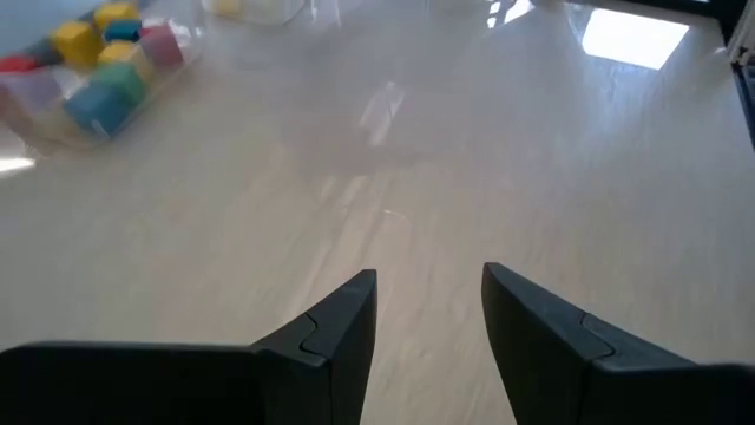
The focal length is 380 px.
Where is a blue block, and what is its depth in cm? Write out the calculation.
Pixel: (98, 106)
Endpoints: (81, 126), (117, 90)
Apparent size = sqrt((117 - 81)**2 + (126 - 90)**2) = 51 px
Real size ~ 4.4 cm
Depth = focal length * real size / apparent size = 380 * 4.4 / 51 = 32.8 cm
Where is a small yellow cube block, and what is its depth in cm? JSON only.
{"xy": [122, 51], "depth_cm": 37.0}
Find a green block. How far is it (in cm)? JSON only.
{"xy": [116, 74], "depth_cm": 34.7}
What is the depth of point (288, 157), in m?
0.349
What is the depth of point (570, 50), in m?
0.467
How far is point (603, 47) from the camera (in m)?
0.473
